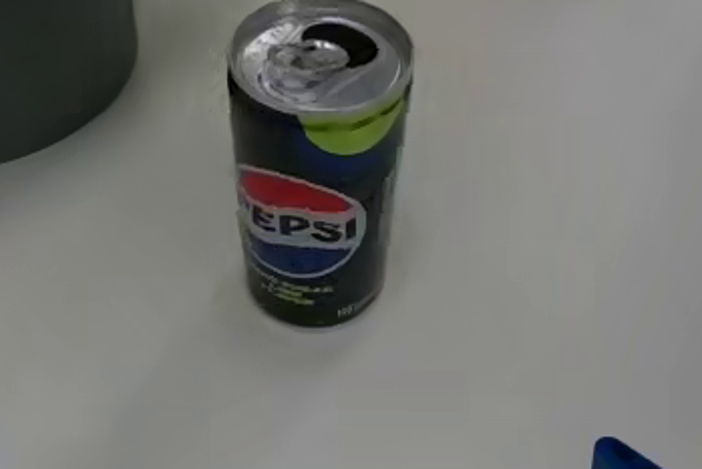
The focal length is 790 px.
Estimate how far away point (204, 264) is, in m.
0.302
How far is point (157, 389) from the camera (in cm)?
26.9
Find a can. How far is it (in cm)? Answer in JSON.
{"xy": [316, 109], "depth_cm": 20.5}
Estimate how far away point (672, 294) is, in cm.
29.4
